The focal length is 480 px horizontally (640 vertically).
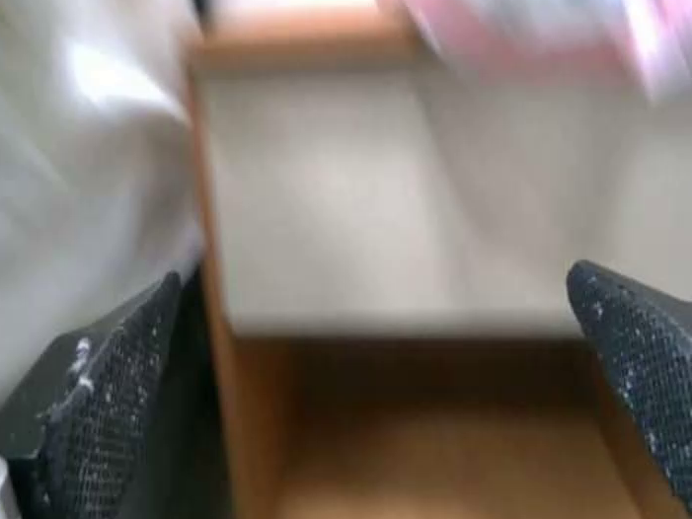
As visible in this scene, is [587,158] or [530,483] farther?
[530,483]

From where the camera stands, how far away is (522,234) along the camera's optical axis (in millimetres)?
335

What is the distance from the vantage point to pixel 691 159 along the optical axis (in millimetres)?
312

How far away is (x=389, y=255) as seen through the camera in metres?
0.35

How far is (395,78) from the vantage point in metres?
0.31

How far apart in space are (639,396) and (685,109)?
0.890ft

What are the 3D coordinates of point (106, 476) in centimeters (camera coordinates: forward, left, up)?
(8.7, 4.4, -3.0)

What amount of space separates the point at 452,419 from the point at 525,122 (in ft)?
1.27

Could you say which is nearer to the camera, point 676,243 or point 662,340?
point 662,340

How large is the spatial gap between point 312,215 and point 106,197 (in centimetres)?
14.5

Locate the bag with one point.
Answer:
(594, 9)

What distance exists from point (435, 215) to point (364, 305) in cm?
7.3

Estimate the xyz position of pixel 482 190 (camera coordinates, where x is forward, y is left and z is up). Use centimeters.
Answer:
(32.8, -9.3, 3.5)

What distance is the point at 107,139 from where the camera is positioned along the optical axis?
1.096 feet

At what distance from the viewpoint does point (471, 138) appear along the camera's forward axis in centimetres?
31.8

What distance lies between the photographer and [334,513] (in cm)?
53.4

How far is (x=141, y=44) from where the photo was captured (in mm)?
393

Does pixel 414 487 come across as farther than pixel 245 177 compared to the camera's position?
Yes
